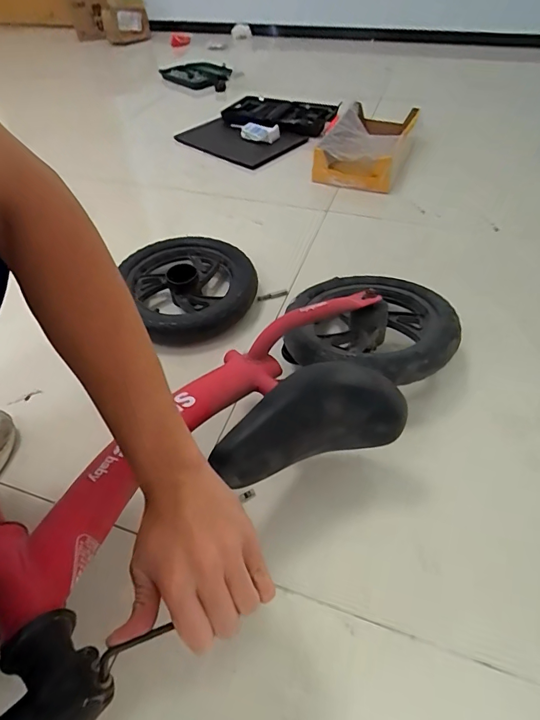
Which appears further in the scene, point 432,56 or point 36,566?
point 432,56

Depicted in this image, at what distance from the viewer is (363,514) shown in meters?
0.51

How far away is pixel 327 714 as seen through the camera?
1.270 feet

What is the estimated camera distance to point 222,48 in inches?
77.03

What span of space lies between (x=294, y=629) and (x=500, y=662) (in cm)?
20.7

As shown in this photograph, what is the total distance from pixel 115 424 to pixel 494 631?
439 millimetres

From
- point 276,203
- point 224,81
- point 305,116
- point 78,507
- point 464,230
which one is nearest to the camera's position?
point 78,507

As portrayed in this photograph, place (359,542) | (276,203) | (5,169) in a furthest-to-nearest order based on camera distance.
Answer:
(276,203)
(359,542)
(5,169)

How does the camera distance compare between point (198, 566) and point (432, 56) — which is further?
point (432, 56)

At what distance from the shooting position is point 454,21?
5.028 feet

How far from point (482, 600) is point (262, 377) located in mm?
351

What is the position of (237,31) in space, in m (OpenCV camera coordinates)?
(-0.155, -1.584, 1.970)

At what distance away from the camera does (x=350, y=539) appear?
0.49 meters

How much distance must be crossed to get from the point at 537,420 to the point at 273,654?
0.46m

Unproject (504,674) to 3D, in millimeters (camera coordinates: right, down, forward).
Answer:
(230, 309, 401)

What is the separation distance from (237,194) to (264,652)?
3.296 ft

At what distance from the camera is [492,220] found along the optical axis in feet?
2.94

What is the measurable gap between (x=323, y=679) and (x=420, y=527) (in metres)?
0.20

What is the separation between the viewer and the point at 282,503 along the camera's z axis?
515mm

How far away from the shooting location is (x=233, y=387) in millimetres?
523

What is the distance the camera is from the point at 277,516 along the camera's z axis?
505mm

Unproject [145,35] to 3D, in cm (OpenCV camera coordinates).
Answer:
(-61.6, -160.1, 201.5)

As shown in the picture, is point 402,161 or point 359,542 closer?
point 359,542
